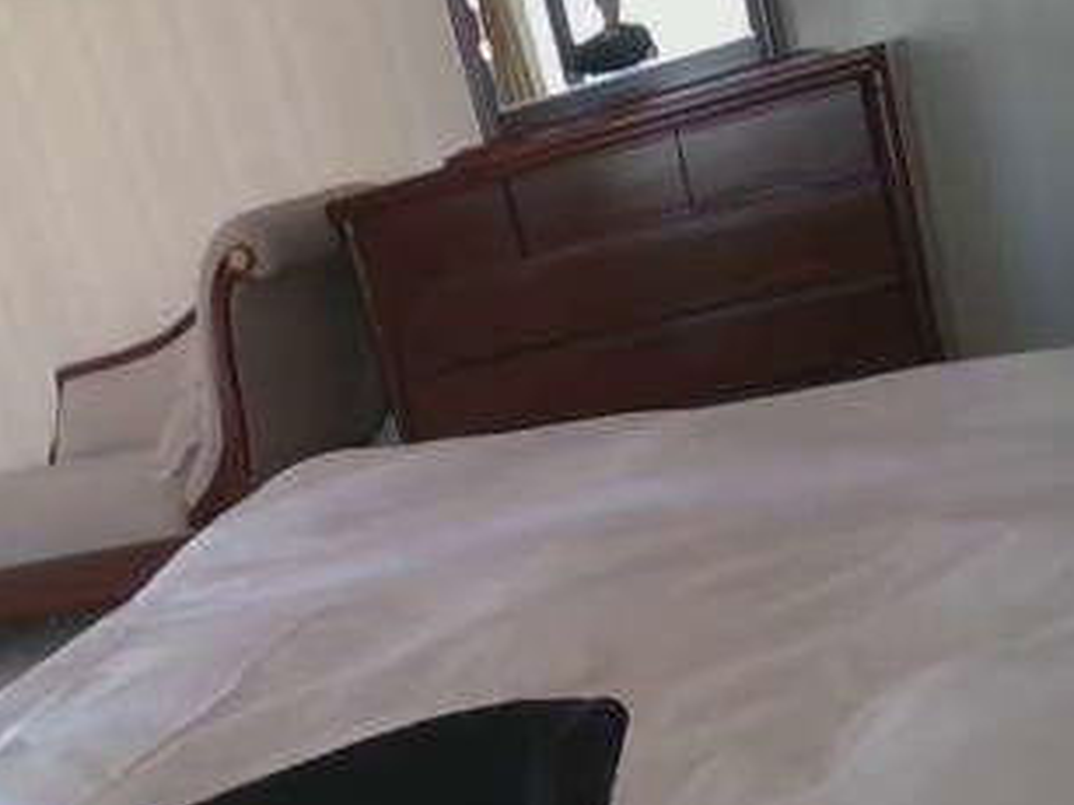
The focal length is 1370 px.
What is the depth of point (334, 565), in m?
1.027
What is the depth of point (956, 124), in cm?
285.0
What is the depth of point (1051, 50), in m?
2.742
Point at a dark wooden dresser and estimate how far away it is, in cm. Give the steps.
Pixel: (708, 243)
Edges: (370, 308), (912, 200)
Size in pixels = sqrt((912 - 370)^2 + (308 - 200)^2) = 553 px
Real size: about 111.2 cm
Distance from the camera = focal length * real size / size in pixels = 1370 * 111.2 / 553 = 275.5 cm
